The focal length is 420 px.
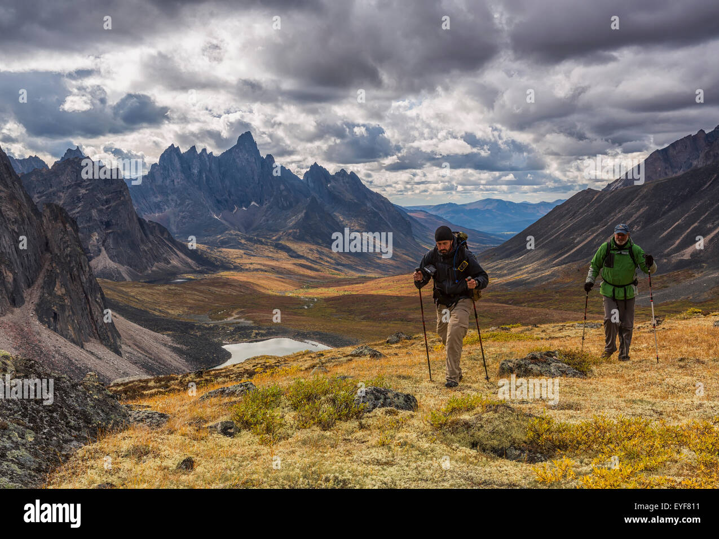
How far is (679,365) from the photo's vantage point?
45.3 ft

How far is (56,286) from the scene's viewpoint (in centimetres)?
5980

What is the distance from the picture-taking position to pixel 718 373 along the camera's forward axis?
12.4 m

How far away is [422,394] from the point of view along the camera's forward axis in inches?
481

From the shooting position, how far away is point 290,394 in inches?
452

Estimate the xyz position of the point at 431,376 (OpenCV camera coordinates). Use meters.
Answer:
(2.56, 3.81, 14.95)

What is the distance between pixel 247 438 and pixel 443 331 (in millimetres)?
7573

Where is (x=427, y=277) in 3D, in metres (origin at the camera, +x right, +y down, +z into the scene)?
(2.14, 0.24, 13.34)

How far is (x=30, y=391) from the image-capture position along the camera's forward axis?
8738 mm

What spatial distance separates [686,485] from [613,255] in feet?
39.7

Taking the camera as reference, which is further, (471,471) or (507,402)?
(507,402)

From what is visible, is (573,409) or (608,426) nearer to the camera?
(608,426)

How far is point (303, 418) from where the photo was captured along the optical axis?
980 centimetres

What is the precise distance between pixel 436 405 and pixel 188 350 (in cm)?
7815

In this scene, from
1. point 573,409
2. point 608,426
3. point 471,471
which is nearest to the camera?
point 471,471

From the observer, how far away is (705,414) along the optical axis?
893 centimetres

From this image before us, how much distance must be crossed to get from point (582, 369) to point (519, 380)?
9.91ft

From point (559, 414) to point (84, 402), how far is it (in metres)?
10.9

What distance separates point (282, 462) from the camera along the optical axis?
281 inches

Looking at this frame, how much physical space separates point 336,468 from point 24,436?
18.9ft

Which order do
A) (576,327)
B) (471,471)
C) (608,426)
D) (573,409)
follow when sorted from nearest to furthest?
1. (471,471)
2. (608,426)
3. (573,409)
4. (576,327)
